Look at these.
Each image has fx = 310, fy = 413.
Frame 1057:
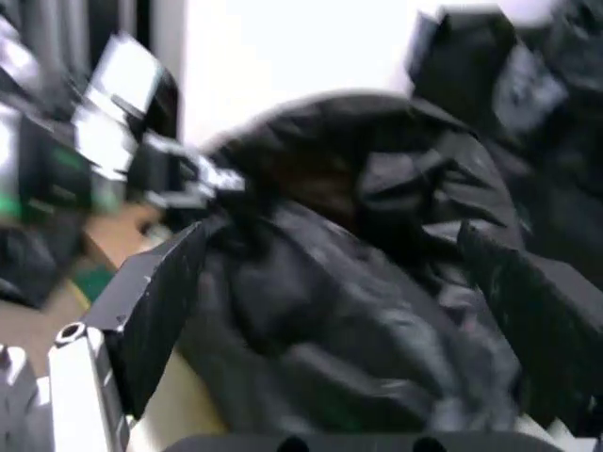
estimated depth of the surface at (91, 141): 223 mm
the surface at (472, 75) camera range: 373 mm
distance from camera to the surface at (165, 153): 235 mm
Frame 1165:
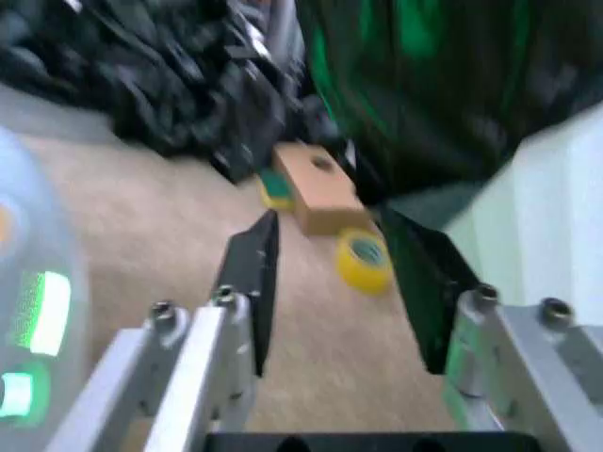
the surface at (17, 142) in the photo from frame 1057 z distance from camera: 195 mm
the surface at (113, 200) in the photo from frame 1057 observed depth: 235 mm
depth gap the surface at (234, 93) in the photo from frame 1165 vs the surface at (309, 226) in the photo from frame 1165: 144 mm
